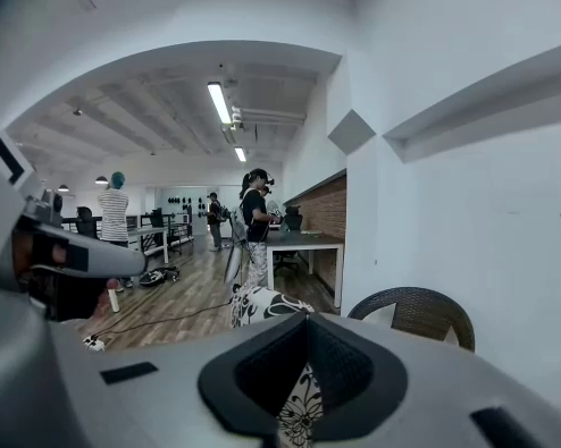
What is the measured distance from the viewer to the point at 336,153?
5.106ft

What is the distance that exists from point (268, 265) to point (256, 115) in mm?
2635

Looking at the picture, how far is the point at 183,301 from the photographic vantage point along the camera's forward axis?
1.885 m

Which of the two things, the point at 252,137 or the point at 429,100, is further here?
the point at 252,137

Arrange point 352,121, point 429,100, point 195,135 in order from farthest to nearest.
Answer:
point 195,135, point 352,121, point 429,100

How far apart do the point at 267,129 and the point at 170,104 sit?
7.403 ft

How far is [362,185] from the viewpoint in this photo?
98.9cm

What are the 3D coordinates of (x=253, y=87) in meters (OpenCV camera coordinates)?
(-0.528, -2.336, 2.528)

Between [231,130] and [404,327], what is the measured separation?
14.233ft

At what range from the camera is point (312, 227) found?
288.3cm

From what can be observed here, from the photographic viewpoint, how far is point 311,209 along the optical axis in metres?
2.935

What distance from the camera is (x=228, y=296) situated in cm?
204.9

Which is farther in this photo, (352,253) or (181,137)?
(181,137)

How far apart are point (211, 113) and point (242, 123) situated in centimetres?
107.2

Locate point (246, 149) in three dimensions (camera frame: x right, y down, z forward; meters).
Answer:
(-1.034, -2.227, 4.913)

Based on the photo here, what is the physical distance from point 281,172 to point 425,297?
5172mm

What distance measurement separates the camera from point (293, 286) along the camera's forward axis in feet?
7.715

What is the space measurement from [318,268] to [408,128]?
220.7 cm

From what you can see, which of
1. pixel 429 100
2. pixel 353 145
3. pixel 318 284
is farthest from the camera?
pixel 318 284

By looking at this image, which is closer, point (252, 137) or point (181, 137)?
point (252, 137)

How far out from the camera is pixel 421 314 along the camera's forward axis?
558mm

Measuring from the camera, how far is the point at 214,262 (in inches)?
140.29

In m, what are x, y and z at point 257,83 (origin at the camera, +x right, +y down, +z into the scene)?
(-0.456, -2.322, 2.402)
